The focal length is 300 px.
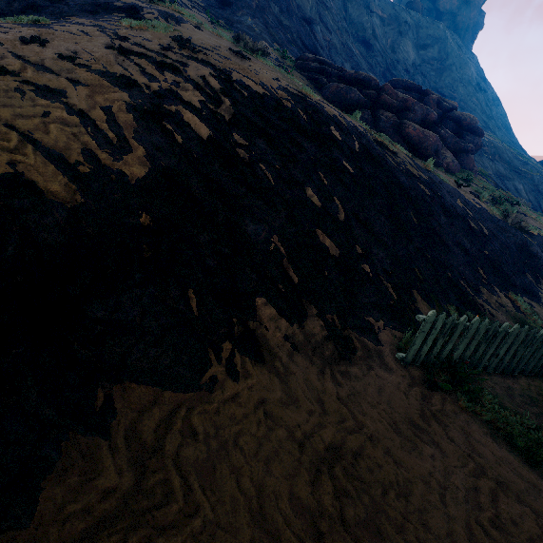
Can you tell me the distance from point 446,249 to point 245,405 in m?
8.91

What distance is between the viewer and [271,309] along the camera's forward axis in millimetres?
4138

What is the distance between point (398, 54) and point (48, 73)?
161 ft

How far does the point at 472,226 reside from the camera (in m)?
11.4

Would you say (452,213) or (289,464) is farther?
(452,213)

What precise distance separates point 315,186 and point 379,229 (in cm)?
201

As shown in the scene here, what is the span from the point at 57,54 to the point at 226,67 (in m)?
4.17

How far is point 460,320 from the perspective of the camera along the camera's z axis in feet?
15.5

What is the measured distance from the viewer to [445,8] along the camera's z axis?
58.4 m

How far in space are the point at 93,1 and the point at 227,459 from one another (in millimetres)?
15727

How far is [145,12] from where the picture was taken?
11.0 metres

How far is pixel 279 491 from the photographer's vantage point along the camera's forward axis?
2437 millimetres

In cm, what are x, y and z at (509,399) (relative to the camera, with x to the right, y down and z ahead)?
(386, 209, 481)

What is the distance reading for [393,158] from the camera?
11.1 meters

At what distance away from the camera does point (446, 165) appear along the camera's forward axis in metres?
17.5

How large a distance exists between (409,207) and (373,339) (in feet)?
18.8

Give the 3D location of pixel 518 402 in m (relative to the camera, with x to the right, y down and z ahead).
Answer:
(4.01, 2.13, 4.80)

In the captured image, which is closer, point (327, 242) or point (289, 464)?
point (289, 464)

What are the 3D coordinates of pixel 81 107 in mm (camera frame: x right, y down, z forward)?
(-2567, -2208, 4215)

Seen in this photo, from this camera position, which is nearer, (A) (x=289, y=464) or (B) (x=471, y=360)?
(A) (x=289, y=464)

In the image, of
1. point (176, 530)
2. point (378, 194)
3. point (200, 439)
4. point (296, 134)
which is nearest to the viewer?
point (176, 530)

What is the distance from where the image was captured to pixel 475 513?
2743 millimetres

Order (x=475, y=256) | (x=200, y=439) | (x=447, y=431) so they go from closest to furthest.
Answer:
(x=200, y=439)
(x=447, y=431)
(x=475, y=256)
